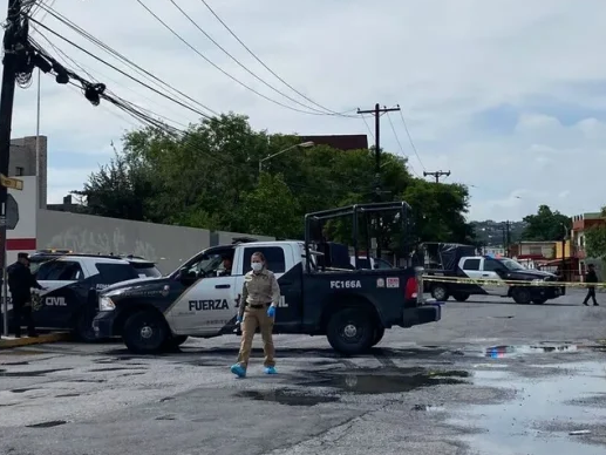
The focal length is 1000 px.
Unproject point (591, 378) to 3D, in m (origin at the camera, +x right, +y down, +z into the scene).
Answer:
(3.67, 1.92, 12.93)

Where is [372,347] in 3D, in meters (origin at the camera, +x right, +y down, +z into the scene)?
(1.18, 2.05, 17.21)

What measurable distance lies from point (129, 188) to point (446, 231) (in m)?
34.3

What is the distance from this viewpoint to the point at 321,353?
16790 mm

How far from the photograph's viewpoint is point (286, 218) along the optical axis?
49.8 m

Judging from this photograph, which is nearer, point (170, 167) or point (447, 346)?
point (447, 346)

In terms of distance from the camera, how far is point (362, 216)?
1844 centimetres

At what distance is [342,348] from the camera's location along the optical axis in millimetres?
16286

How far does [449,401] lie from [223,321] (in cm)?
682

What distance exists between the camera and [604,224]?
69694mm

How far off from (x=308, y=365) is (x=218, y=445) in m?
6.60

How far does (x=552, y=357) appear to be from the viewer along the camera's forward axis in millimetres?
15788

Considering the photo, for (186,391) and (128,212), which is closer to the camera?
(186,391)

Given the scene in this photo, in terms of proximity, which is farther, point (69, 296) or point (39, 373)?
point (69, 296)

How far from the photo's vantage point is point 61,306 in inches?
796

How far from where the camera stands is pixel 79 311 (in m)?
20.2

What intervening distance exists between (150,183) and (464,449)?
4666 cm

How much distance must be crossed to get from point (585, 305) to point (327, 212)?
69.7ft

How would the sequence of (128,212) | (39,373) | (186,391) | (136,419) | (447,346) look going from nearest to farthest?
(136,419) → (186,391) → (39,373) → (447,346) → (128,212)

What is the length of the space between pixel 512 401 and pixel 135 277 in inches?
461

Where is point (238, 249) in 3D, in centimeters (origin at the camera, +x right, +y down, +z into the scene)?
(-110, 37, 1703)

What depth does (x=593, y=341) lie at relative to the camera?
18.9 metres

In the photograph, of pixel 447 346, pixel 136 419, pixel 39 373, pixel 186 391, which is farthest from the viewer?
pixel 447 346
